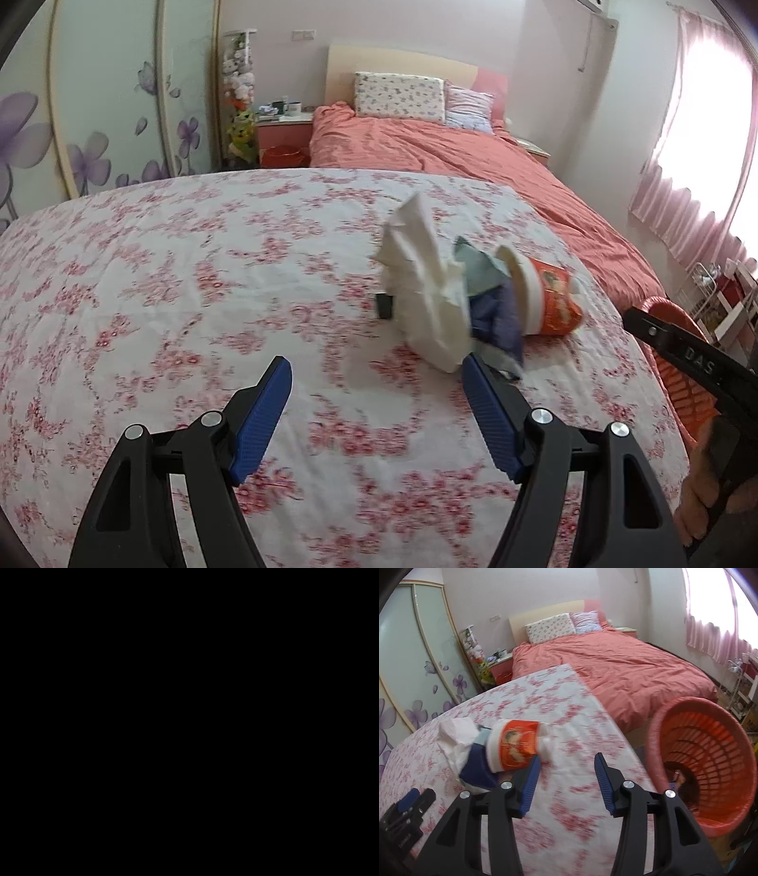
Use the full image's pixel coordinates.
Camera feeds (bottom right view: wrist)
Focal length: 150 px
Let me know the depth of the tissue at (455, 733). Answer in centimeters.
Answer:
18.2 cm
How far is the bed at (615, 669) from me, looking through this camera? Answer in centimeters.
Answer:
87.9 cm
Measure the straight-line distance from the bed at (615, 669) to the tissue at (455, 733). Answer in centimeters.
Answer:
93.3 cm
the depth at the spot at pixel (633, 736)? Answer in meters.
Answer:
0.621 m
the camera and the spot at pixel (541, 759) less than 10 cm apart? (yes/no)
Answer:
No
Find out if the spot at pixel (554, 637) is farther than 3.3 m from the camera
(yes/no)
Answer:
No
